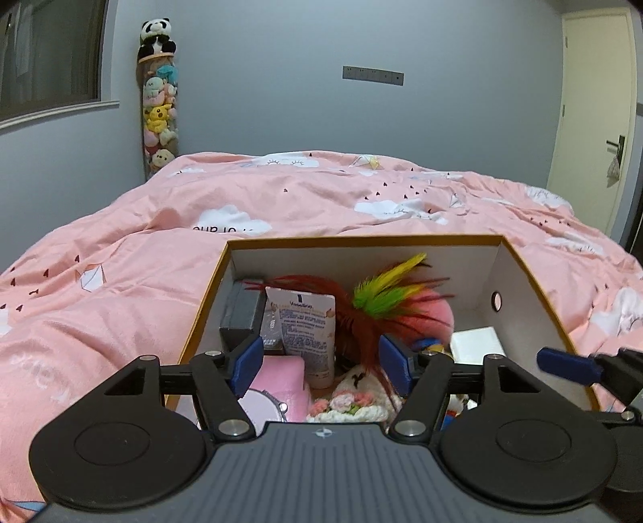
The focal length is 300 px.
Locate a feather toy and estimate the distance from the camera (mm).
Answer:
(385, 297), 256 mm

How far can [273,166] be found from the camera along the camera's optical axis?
986 millimetres

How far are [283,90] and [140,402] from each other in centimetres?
214.0

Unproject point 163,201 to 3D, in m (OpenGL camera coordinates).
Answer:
(-0.308, 0.131, -0.509)

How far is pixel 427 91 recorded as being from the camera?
177.0 cm

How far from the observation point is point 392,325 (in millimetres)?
255

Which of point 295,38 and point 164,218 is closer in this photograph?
point 164,218

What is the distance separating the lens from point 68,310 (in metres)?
0.190

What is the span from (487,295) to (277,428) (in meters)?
0.332

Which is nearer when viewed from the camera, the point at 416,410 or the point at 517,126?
the point at 416,410

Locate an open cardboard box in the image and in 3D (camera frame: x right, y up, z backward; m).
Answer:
[361, 241], at (0.037, 0.028, -0.291)

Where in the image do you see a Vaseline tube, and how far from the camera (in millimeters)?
(305, 322), 246 millimeters

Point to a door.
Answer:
(594, 105)

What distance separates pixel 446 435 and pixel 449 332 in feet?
0.782

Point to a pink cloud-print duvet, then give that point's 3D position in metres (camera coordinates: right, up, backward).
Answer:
[321,193], at (-0.004, 0.161, -0.617)

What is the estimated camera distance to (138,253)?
0.392 m

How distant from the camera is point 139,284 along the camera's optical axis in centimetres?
29.1

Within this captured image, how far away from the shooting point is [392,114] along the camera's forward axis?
6.146 ft

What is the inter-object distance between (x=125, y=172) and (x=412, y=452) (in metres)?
2.168

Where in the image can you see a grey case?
(240, 309)

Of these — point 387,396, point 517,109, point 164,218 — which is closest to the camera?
point 387,396

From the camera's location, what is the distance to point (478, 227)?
27.01 inches

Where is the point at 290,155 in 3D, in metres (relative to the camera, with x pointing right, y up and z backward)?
(-0.131, 0.453, -1.131)
